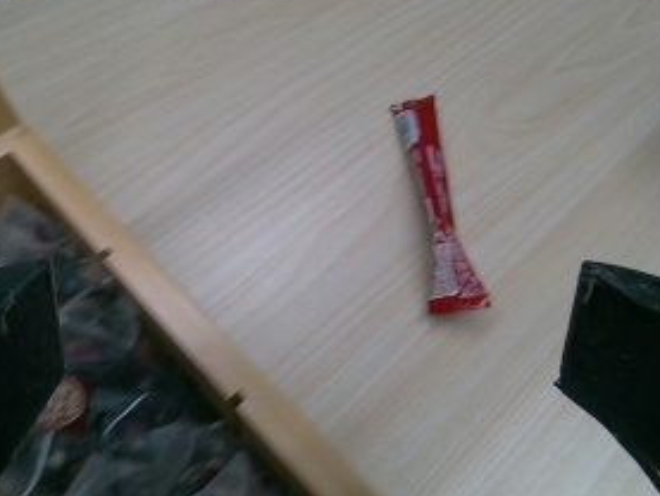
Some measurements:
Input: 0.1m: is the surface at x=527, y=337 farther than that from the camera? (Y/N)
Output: Y
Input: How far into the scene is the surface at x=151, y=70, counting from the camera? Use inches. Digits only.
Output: 13.5
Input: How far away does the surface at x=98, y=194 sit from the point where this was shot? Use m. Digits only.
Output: 0.280
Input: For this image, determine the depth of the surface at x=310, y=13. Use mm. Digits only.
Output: 391
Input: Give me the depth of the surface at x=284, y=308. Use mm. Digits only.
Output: 252
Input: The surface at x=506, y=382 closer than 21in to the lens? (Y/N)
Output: Y
